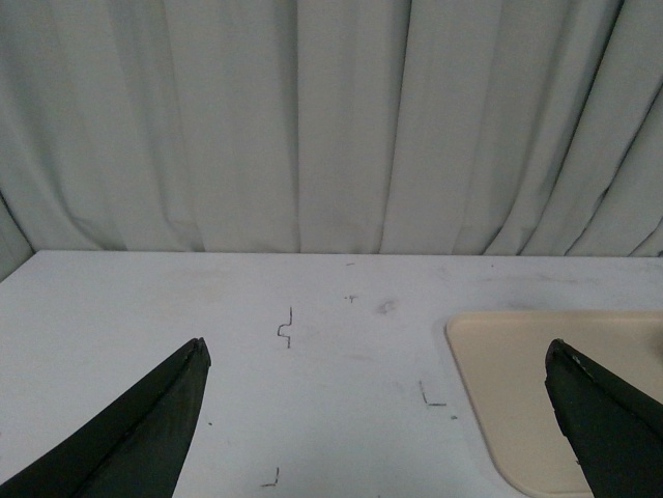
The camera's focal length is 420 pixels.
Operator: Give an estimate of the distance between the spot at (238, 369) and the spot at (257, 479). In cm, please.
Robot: 12.3 cm.
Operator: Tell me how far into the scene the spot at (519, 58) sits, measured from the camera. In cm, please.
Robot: 46.2 cm.
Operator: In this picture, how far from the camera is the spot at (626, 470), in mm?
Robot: 77 mm.
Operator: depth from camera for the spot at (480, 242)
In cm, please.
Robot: 61.6 cm.
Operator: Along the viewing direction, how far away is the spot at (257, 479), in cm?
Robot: 32.9 cm.
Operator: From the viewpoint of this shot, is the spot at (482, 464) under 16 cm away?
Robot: No.
